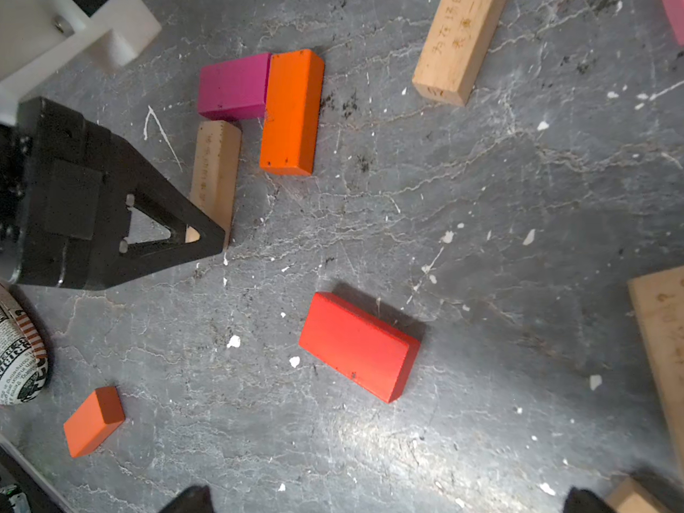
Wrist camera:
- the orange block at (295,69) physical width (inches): 1.2
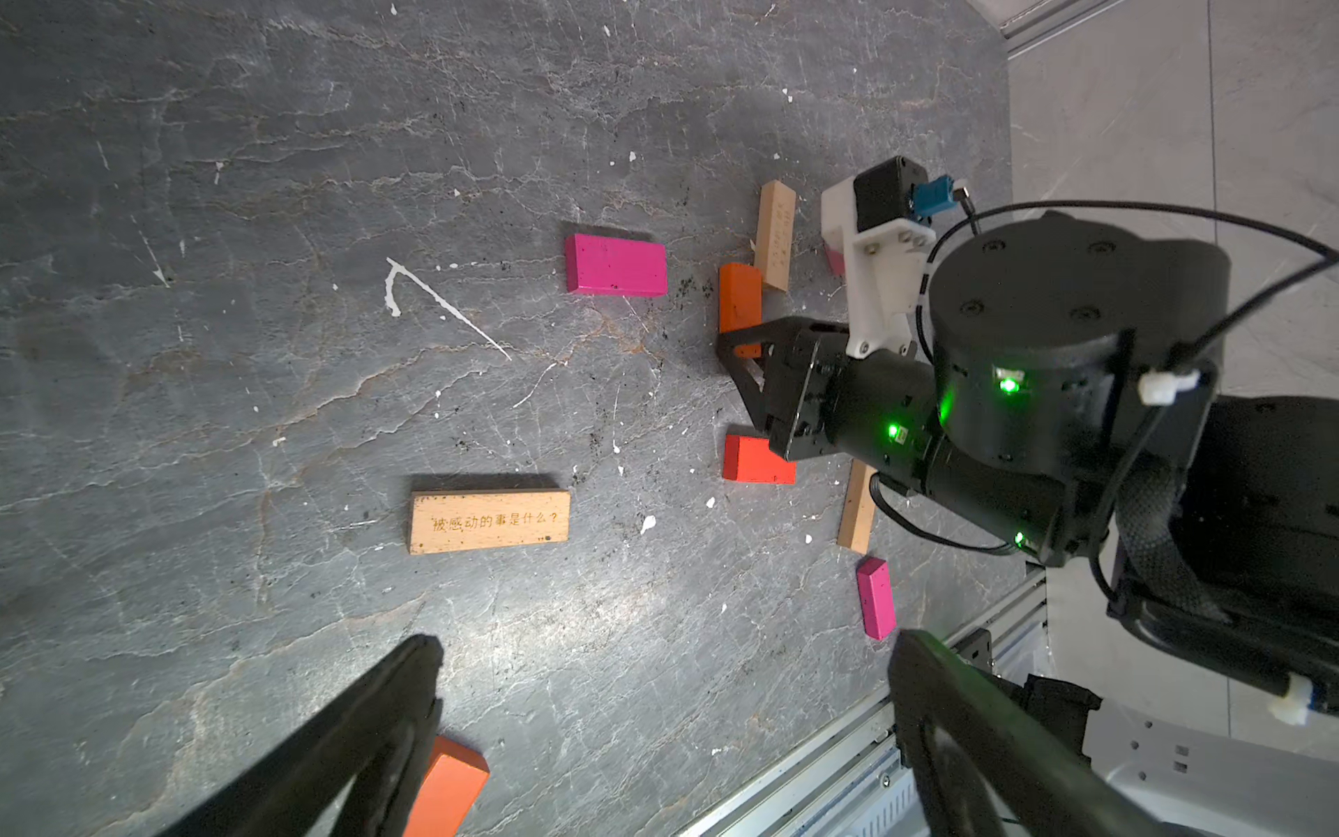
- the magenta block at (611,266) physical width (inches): 1.2
